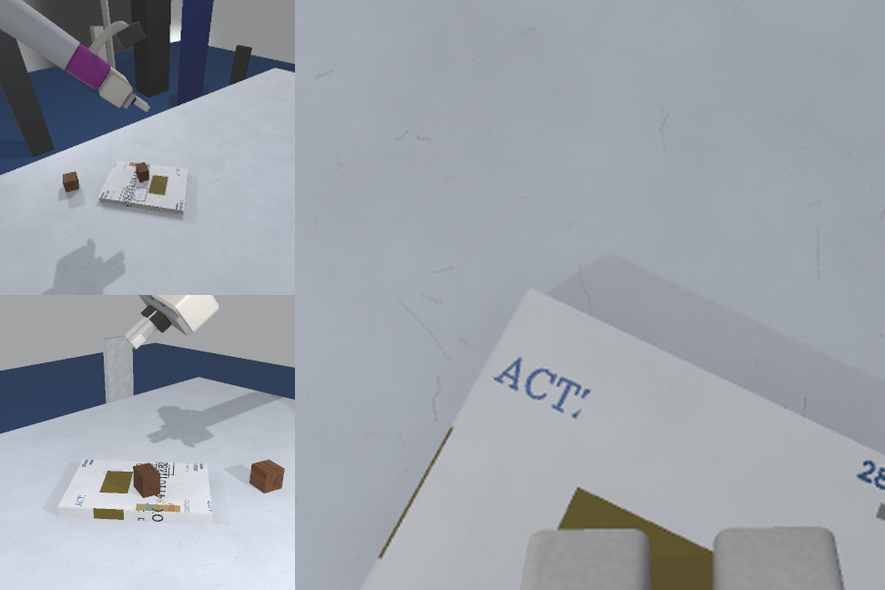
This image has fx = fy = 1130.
estimated 3D distance, the point at [800, 154] to the book at [597, 461] (cm): 12.1
depth of the book at [597, 461] (cm): 29.4
depth to the point at [686, 84] (cm): 35.4
the point at [359, 189] camera range (cm): 33.3
the point at [309, 420] / the point at [881, 84] distance (cm): 20.4
depth at the point at [807, 304] (cm): 32.9
the point at [829, 295] distance from lens (cm): 33.1
depth reading for the point at [309, 420] (cm): 30.8
